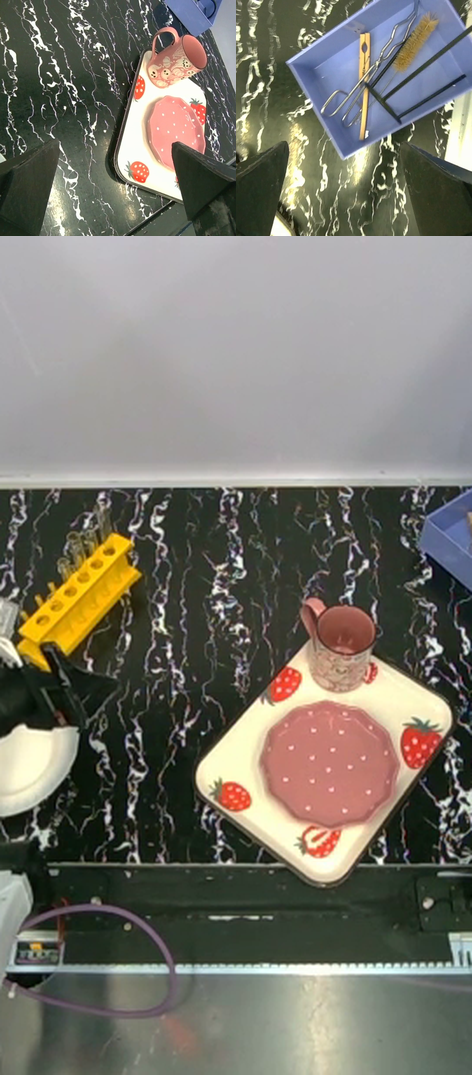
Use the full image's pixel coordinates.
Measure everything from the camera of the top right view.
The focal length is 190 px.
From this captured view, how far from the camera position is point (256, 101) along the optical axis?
375mm

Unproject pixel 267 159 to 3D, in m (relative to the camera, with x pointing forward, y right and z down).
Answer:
(0.107, -0.049, 0.024)

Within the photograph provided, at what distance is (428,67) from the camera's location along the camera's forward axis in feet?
1.04

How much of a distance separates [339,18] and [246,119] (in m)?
0.27

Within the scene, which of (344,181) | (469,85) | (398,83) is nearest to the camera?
(469,85)

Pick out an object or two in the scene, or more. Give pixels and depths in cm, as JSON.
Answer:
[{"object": "wooden clamp", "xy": [364, 113], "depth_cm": 32.5}, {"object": "bristle brush", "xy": [414, 41], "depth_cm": 30.0}, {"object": "metal scissors", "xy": [383, 49], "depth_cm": 32.3}, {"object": "blue bin", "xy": [393, 74], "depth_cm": 32.7}]

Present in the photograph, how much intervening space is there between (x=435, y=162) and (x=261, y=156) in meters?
0.09

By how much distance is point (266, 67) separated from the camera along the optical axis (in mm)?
367

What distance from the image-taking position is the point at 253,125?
0.38 m

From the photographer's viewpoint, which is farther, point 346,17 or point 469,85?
point 346,17

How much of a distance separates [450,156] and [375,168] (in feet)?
0.42

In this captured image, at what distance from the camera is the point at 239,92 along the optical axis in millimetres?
380

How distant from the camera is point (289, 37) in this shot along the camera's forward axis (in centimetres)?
35.7

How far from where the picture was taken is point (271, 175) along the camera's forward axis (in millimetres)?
110

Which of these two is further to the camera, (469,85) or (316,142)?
(316,142)

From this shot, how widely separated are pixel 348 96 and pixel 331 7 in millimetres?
161

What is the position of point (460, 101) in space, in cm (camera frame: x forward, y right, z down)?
(31.9, 17.4, -2.8)

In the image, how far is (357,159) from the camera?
351 millimetres
